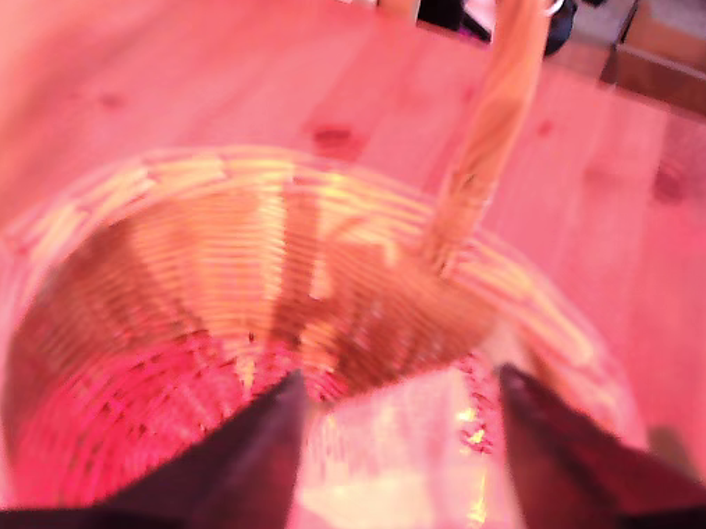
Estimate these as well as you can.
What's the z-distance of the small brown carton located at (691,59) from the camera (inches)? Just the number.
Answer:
59
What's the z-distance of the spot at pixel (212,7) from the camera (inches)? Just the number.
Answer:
19
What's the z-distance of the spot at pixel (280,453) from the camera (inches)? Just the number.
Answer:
4
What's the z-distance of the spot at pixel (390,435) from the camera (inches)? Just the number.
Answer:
9
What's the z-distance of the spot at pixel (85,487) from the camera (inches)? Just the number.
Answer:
10
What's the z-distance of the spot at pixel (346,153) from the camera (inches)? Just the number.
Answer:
16
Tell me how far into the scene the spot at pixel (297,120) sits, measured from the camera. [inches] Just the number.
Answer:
17
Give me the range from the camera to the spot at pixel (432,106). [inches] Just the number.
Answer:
18
